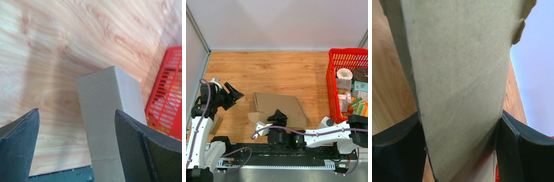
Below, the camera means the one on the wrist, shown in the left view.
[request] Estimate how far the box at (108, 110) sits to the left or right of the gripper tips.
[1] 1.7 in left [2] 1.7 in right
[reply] 2
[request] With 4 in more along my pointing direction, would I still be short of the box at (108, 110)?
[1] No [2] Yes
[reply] 1
